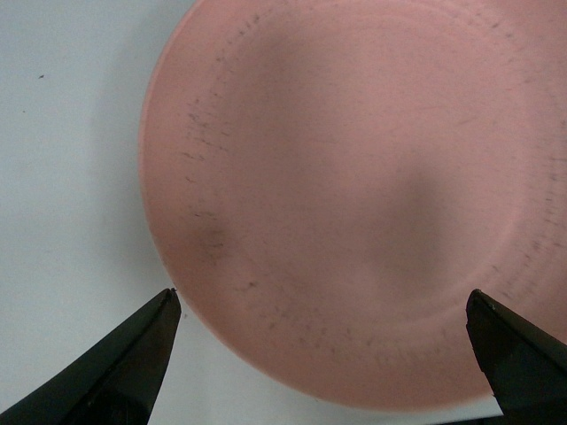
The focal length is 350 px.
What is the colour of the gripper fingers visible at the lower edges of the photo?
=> The gripper fingers are black.
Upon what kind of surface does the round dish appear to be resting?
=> A plain, pale, smooth surface
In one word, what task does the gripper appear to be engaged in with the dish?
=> Grasping
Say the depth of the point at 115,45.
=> The distance from the camera to the point at 115,45 is 19 cm.
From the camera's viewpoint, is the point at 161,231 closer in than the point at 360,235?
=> Yes
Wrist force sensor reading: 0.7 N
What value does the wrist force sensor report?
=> 0.7 N
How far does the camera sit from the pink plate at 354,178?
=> The pink plate at 354,178 sits 18 cm from the camera.
